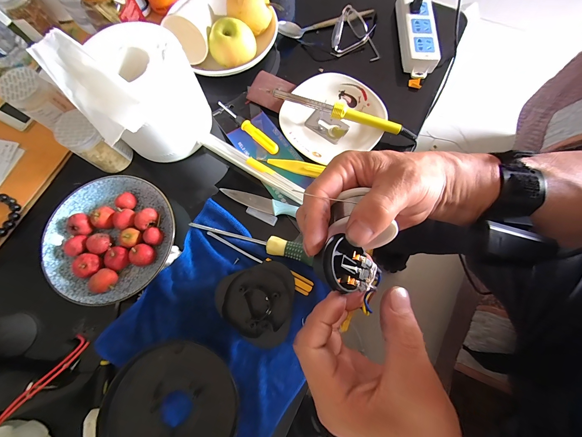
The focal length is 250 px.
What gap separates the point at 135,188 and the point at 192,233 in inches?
4.27

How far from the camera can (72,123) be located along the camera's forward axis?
0.344 metres

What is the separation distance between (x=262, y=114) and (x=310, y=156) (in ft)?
0.378

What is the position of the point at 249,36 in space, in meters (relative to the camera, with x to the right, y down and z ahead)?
(-0.068, -0.302, 0.422)

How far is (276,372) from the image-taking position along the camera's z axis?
0.331 m

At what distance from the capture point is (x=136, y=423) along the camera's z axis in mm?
309

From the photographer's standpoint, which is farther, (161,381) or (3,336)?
(3,336)

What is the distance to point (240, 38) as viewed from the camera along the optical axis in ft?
1.312

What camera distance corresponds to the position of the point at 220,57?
0.419 metres

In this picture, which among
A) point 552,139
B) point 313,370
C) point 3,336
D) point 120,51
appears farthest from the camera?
point 552,139

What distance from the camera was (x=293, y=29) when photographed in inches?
18.45

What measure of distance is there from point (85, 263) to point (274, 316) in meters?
0.262

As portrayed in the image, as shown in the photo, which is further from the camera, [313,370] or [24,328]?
[24,328]

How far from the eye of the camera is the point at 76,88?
306mm

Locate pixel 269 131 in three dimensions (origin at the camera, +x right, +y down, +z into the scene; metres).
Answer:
(-0.037, -0.147, 0.430)

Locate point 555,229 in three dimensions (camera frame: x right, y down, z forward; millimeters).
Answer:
(243, 10, 234)

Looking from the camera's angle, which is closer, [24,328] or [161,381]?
[161,381]

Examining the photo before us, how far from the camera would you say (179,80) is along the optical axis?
1.159 feet

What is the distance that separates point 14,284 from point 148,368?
28.0 centimetres

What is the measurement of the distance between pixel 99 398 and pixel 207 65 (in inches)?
20.40

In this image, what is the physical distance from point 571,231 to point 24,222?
68.8 cm

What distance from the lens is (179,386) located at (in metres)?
0.327

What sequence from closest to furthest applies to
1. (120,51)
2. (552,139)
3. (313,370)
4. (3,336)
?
1. (313,370)
2. (120,51)
3. (3,336)
4. (552,139)
